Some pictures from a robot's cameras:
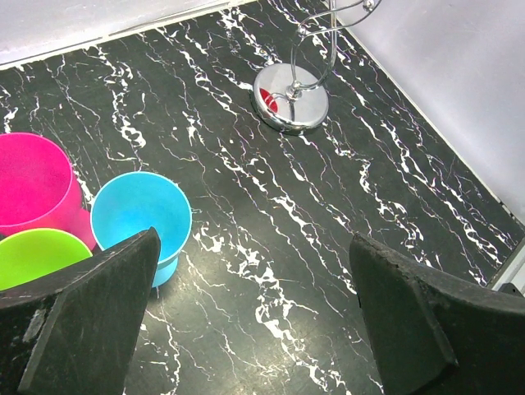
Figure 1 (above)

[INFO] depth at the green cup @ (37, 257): 261 millimeters
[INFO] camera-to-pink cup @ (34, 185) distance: 328 millimeters
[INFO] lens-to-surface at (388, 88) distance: 677 millimeters
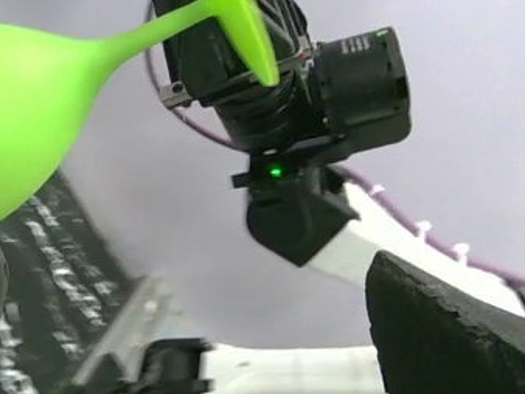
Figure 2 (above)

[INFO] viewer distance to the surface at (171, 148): 784 millimeters
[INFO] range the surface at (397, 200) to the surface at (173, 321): 347 millimeters
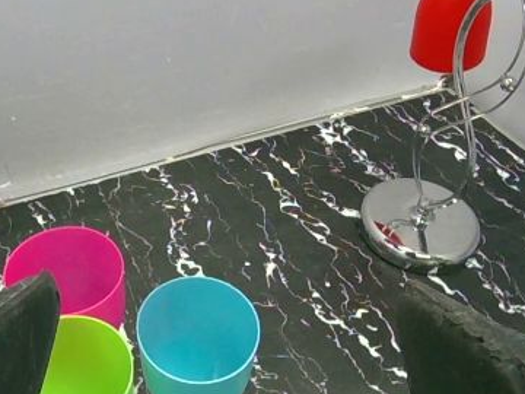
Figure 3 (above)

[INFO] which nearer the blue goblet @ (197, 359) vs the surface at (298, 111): The blue goblet @ (197, 359)
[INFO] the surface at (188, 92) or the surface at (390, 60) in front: The surface at (188, 92)
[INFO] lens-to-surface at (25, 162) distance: 675 millimeters
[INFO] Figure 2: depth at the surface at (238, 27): 221 millimeters
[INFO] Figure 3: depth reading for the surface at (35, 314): 132 millimeters
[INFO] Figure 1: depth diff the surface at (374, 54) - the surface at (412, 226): 157 millimeters
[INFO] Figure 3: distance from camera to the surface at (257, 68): 775 millimeters
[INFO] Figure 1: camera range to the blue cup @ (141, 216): 343 millimeters
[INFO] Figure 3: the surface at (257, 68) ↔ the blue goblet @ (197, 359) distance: 453 millimeters
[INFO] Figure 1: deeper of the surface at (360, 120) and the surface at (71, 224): The surface at (360, 120)
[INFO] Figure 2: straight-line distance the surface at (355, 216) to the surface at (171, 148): 402 millimeters
